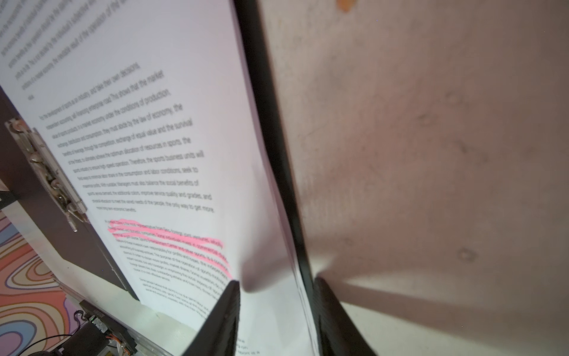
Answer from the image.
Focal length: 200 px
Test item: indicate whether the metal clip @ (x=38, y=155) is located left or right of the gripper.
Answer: left
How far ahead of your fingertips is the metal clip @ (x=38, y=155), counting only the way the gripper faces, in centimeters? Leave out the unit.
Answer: 10.7
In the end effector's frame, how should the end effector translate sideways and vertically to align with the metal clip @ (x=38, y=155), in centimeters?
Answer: left 20.8, then up 2.5
